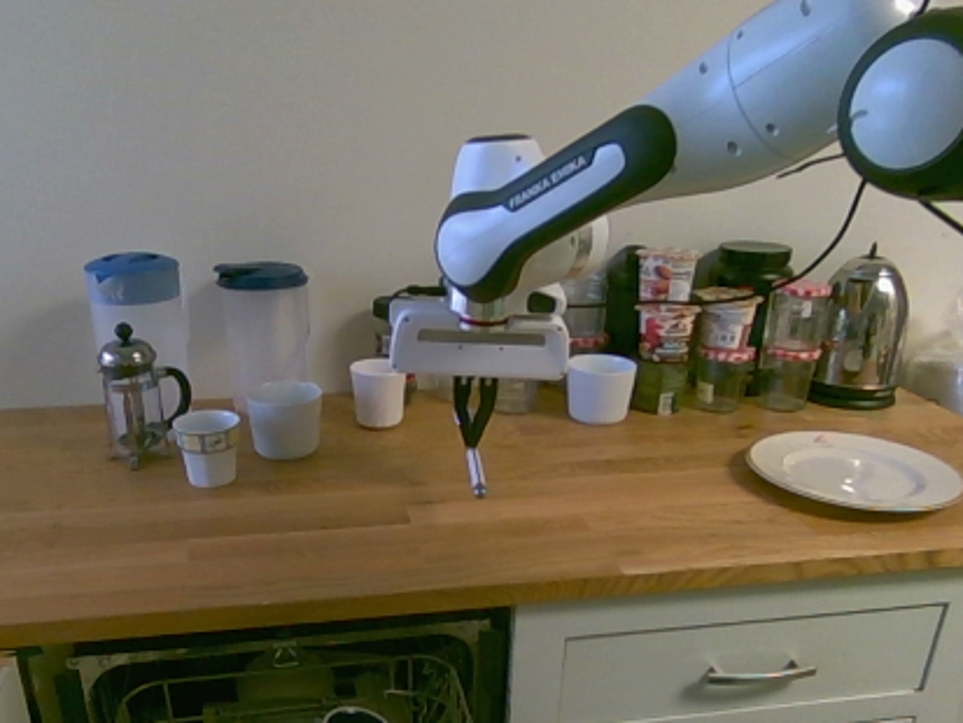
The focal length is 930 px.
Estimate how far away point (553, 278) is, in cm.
87.6
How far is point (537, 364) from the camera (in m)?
1.03
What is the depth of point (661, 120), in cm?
69.3
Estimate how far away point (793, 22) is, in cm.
62.7
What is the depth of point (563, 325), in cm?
100.0
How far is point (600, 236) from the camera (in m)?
0.88
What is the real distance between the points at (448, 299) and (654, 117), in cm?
33.4
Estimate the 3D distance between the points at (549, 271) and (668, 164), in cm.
17.7
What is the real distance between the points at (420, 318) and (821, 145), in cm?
43.8
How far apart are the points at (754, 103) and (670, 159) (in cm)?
6.7
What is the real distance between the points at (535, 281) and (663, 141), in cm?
19.2
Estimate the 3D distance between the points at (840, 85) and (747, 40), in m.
0.08
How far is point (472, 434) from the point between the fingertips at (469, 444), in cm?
1.2
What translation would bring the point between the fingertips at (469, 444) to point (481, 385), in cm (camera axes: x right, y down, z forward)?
0.9, -6.2, -5.1
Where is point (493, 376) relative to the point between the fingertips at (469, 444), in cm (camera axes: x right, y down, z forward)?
2.2, -7.2, -5.6
